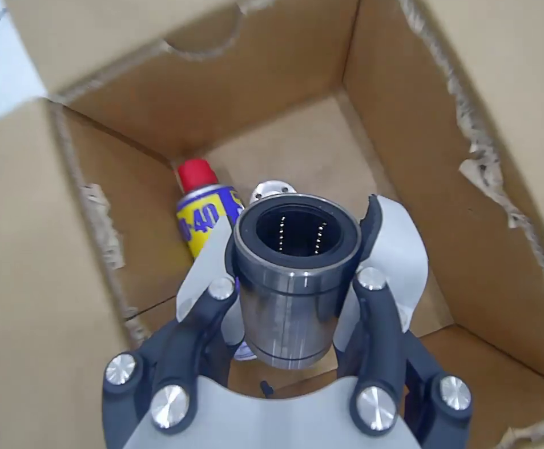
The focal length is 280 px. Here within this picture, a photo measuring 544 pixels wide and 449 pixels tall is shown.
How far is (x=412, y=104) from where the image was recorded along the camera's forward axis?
0.18m

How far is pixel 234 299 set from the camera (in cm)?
8.9

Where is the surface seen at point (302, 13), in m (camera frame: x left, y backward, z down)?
(-0.020, -0.181, -0.145)

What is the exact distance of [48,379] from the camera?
0.16m

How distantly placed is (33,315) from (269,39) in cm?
23.6

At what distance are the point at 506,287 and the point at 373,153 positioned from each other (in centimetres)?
17.4

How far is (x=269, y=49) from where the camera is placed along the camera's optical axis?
20.5 centimetres

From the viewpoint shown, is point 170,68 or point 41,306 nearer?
point 41,306

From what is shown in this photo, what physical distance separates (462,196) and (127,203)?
241 mm

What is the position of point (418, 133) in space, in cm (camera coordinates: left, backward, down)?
(-10.5, -18.9, -6.5)

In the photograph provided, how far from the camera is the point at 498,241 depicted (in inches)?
6.08

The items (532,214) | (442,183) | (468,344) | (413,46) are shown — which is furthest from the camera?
(468,344)

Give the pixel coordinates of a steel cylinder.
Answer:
(294,299)

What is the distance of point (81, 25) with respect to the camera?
6.34 inches

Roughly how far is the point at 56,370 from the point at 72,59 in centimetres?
18.8

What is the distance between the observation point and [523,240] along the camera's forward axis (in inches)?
5.25

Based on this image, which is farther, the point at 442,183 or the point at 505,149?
the point at 442,183

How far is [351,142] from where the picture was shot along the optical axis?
0.29m
